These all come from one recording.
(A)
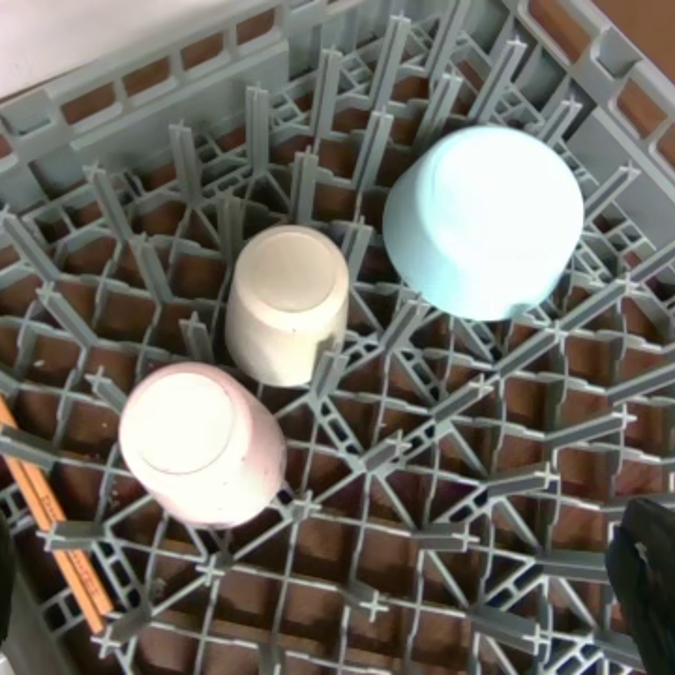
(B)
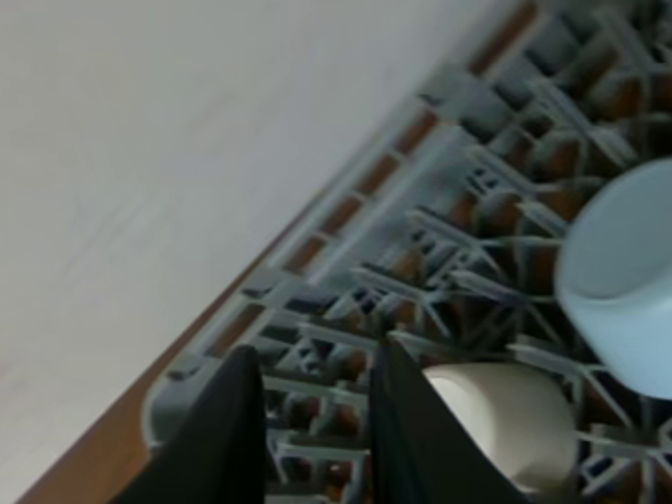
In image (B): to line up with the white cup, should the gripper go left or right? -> right
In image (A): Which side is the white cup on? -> left
